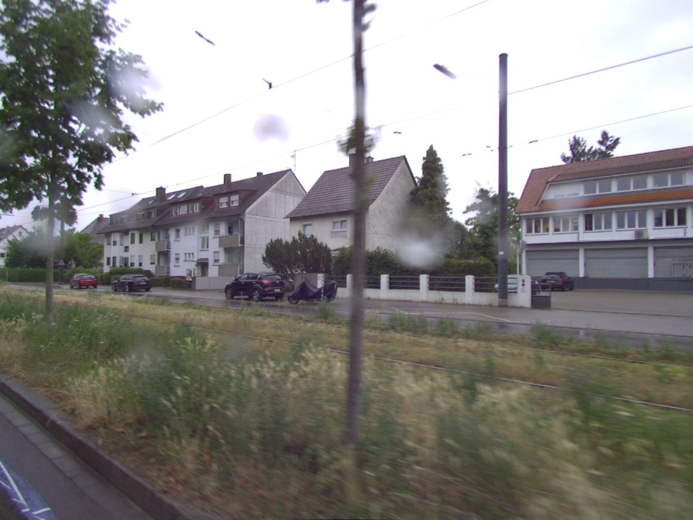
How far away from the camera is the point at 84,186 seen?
767 cm

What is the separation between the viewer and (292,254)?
28366mm

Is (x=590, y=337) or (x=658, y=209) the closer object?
(x=590, y=337)

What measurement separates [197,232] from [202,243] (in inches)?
50.8

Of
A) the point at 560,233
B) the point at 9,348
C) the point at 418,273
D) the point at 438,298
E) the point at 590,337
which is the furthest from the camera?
the point at 560,233

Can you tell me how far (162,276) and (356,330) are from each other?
4355 centimetres

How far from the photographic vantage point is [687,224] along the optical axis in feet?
116

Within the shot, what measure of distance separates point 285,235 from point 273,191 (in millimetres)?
4502

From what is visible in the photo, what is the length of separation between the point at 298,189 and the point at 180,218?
560 inches

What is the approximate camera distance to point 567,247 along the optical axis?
4114cm

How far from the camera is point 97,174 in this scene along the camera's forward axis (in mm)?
7865

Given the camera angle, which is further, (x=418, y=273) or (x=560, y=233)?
(x=560, y=233)

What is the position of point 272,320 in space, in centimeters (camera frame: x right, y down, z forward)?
(-246, 193, 1433)

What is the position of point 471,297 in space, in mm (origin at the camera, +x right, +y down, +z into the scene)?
(5926, 1708, 20577)

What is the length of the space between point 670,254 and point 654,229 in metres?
2.36

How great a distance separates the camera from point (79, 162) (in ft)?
24.3

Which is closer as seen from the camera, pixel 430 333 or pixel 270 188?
pixel 430 333

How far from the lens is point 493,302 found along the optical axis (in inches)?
778

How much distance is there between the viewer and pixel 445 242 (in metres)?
33.0

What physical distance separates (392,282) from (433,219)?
10.6 m

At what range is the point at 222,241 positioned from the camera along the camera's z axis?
42.0m

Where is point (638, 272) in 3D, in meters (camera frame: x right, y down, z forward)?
(25.55, 1.05, 37.67)

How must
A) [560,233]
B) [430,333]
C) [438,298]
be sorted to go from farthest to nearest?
[560,233]
[438,298]
[430,333]
